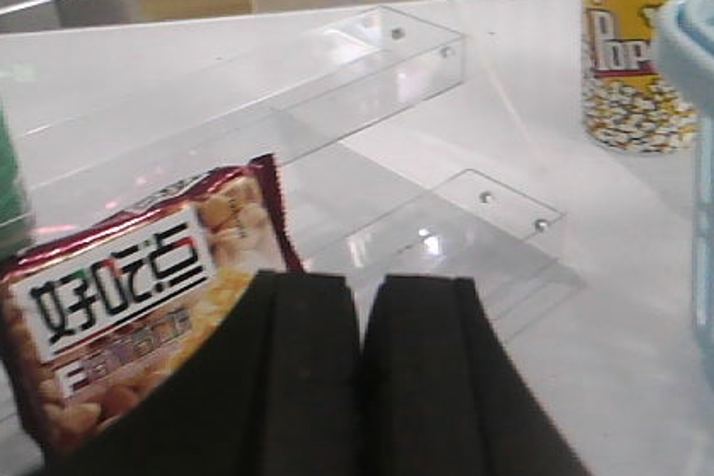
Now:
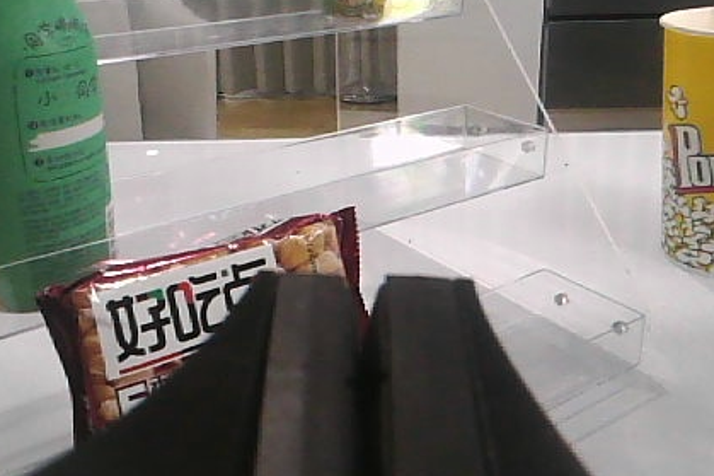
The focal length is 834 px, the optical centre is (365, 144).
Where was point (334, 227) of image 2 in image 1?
[254, 178]
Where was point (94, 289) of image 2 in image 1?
[14, 278]
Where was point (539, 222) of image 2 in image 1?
[465, 103]
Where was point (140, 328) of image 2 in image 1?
[67, 310]
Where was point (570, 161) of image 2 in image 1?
[495, 29]
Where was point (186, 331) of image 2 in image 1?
[115, 305]
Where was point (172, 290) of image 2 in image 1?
[95, 269]
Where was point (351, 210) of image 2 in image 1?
[270, 157]
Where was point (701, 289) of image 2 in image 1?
[618, 168]
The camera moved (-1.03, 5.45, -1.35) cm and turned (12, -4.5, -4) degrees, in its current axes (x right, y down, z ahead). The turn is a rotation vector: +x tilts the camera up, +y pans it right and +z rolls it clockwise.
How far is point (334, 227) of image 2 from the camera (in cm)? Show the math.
Same point in image 1: (254, 178)
Lens distortion: small
With the camera's turn undone = (254, 178) rotated by (-12, 4.5, 4) degrees = (310, 350)
Disparity in y = 350 - 227 = 123 px
Pixels from centre = 350 - 144 = 206 px
Depth = (focal length × move down - pixels from centre × move ahead) / disparity = (834 × 5.45 - 206 × (-1.35)) / 123 = (4545.3 - (-278.1)) / 123 = 4823.4 / 123 = 39.2 cm
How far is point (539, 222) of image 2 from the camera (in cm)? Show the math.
Same point in image 1: (465, 103)
Lens distortion: small
With the camera's turn undone = (465, 103) rotated by (-12, 4.5, 4) degrees = (531, 289)
Disparity in y = 289 - 222 = 67 px
Pixels from centre = 289 - 144 = 145 px
Depth = (focal length × move down - pixels from centre × move ahead) / disparity = (834 × 5.45 - 145 × (-1.35)) / 67 = (4545.3 - (-195.75)) / 67 = 4741.05 / 67 = 70.8 cm
